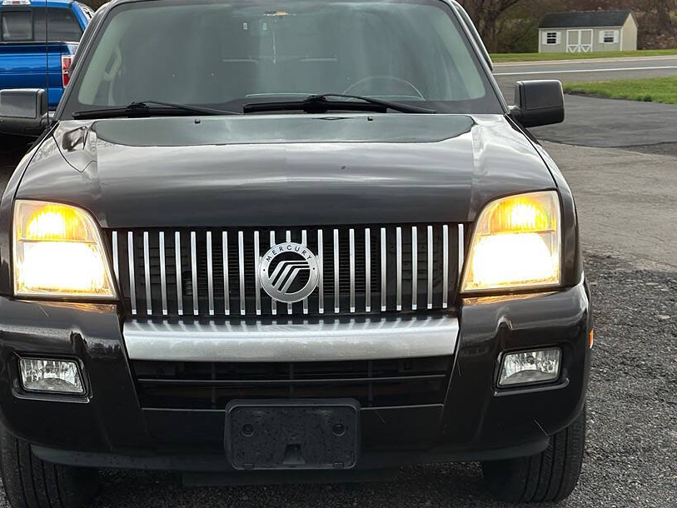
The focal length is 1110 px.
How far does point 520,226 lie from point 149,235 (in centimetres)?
105

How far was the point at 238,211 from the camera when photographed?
2.99 m

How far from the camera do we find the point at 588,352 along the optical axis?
3160 millimetres

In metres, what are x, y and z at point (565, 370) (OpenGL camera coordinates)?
(0.63, -0.32, -3.12)

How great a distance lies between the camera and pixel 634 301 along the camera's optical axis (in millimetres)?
6532

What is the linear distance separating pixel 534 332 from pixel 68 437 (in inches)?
52.0

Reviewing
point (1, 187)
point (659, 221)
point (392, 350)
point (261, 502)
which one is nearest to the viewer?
point (392, 350)

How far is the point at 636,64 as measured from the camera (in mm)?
44100

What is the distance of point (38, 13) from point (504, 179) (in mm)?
12532

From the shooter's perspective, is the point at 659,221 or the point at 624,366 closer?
the point at 624,366

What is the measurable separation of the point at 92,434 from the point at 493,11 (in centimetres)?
7009

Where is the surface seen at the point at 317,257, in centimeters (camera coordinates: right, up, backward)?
(-6, -1, -300)

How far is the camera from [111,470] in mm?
3573

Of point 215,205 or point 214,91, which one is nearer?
point 215,205

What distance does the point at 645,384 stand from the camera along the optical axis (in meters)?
4.97

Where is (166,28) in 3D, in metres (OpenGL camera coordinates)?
(-0.71, 0.93, -4.54)

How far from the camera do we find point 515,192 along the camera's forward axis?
3154 millimetres

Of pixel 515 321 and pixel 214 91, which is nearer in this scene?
pixel 515 321

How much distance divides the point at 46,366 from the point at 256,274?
0.64 metres

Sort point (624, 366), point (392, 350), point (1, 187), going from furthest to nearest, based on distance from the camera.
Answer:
point (1, 187) > point (624, 366) > point (392, 350)

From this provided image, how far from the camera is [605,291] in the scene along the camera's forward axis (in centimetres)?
681

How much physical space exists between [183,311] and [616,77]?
111 ft

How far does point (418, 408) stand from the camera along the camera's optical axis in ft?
9.88
